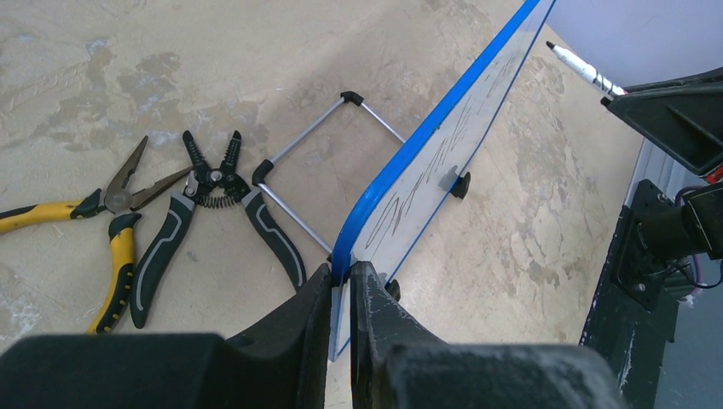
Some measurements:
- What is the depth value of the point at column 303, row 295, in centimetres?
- The point at column 303, row 295 sits 10.4 centimetres from the camera.
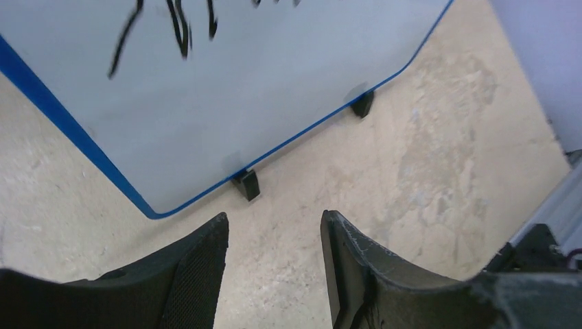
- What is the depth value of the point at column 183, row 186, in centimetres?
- The point at column 183, row 186 sits 19.4 centimetres from the camera.
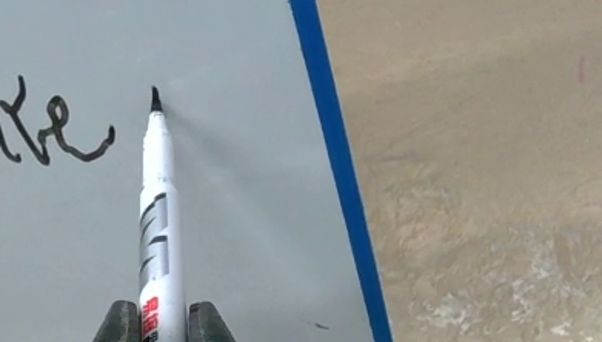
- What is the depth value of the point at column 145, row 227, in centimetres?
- The point at column 145, row 227 sits 15.4 centimetres from the camera.
